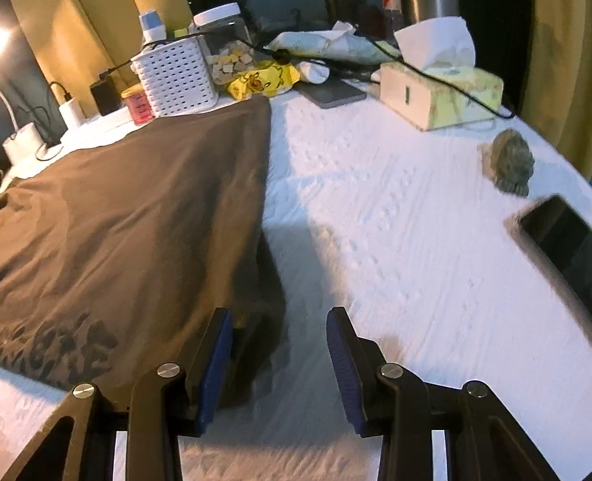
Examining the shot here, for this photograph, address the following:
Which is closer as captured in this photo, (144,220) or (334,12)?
(144,220)

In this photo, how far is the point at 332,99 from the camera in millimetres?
323

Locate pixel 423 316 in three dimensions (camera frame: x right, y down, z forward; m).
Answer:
(0.068, 0.041, 0.143)

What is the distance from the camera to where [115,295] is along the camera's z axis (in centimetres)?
16.6

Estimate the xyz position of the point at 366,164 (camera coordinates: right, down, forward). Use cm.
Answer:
(6.0, -6.4, 23.6)

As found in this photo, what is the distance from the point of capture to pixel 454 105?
9.25 inches

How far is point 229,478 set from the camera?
100 mm

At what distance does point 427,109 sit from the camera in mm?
240

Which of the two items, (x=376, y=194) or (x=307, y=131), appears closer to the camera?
(x=376, y=194)

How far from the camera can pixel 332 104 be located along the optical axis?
319 mm

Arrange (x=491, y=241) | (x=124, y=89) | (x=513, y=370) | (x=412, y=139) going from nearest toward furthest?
(x=513, y=370) → (x=491, y=241) → (x=412, y=139) → (x=124, y=89)

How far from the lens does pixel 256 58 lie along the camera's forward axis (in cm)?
34.7

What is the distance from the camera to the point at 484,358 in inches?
4.72

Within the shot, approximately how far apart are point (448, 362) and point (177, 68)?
1.412 feet

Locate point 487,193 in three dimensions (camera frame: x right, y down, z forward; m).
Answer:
(0.151, -0.036, 0.193)

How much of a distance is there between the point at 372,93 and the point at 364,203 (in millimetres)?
210

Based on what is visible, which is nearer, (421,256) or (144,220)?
(421,256)

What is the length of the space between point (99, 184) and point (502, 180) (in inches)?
15.44

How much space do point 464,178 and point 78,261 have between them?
329 mm

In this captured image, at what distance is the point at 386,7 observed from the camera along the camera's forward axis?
1.114ft

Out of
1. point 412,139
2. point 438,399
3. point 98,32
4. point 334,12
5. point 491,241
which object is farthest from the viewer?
point 334,12

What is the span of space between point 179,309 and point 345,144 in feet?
0.66

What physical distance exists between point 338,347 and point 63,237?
0.934 ft
